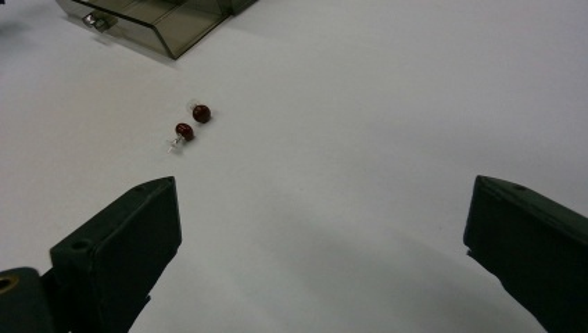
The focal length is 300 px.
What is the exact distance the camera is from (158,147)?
0.616 ft

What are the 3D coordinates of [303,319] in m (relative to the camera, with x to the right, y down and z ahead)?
(0.004, 0.058, 0.114)

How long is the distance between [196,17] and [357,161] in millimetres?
193

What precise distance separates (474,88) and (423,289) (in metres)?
0.119

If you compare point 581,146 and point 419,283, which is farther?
point 581,146

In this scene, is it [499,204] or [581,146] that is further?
[581,146]

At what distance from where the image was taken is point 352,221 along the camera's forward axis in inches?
5.27

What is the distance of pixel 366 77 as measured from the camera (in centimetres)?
19.1

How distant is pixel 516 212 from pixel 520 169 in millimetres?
82

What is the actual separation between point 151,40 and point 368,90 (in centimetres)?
18.4

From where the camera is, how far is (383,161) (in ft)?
0.493

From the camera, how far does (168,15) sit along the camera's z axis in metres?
0.300

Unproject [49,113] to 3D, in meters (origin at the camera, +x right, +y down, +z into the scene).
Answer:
(-0.194, -0.042, 0.238)

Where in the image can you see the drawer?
(151, 21)

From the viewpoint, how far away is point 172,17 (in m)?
0.295

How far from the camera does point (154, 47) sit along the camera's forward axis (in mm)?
257

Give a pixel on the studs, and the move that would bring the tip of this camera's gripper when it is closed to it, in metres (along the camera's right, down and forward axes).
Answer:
(203, 113), offset (-0.065, -0.040, 0.076)

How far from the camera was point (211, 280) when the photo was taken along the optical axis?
0.130 metres
